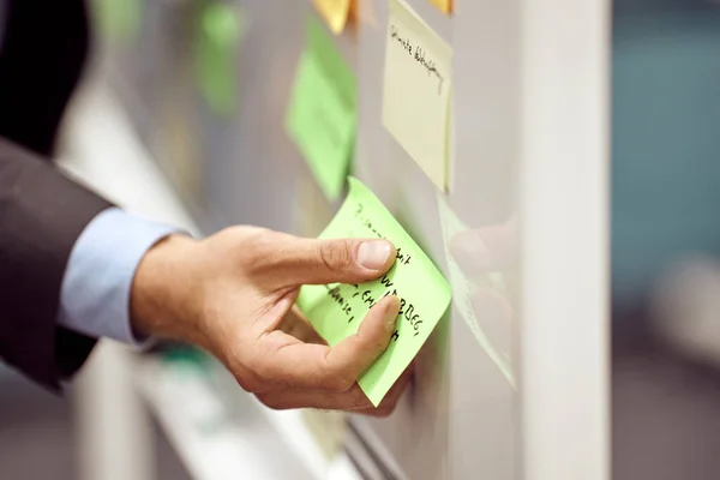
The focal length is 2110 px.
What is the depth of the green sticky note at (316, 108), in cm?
137.6
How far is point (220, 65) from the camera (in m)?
1.762
